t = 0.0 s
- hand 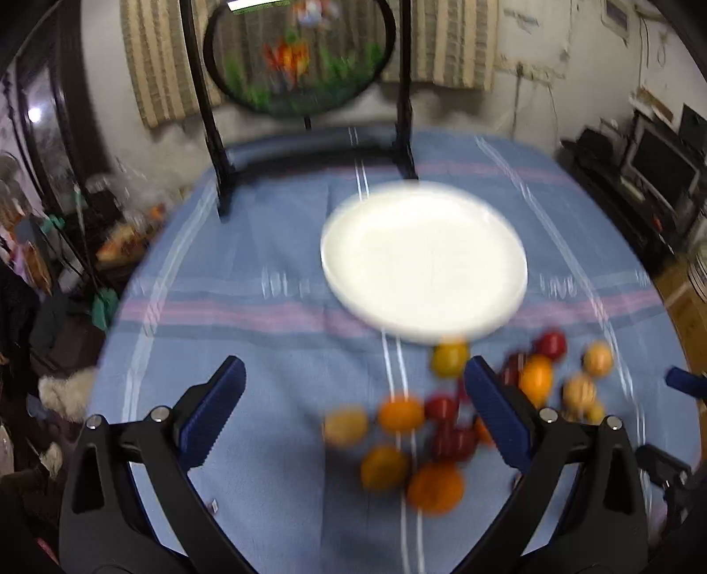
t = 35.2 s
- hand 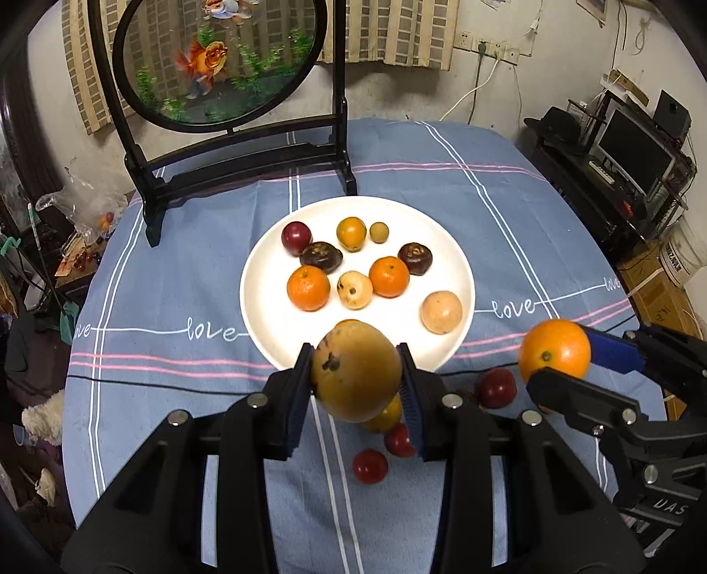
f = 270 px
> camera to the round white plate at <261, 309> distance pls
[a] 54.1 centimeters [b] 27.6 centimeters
b
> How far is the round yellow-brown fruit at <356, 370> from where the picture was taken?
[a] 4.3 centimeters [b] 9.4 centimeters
b
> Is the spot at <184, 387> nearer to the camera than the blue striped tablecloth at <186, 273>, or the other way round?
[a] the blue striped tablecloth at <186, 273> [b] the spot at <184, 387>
b
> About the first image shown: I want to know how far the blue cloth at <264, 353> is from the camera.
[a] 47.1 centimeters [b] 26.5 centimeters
b
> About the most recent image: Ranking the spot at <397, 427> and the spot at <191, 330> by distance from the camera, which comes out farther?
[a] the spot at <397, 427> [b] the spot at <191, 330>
b
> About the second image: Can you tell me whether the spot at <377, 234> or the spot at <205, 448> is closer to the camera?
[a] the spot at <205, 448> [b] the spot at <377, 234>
a
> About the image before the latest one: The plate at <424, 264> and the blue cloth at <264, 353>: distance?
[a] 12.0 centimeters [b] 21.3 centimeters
b
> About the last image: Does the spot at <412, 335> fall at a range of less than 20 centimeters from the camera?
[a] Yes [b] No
b
